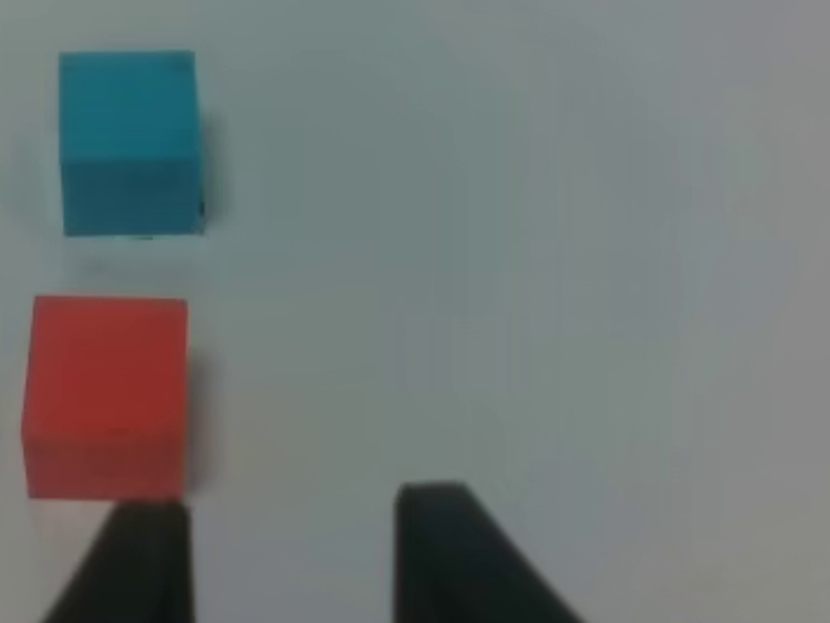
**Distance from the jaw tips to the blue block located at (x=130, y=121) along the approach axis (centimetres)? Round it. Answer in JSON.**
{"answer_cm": 29}

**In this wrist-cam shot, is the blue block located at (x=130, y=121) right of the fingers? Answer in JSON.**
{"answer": false}

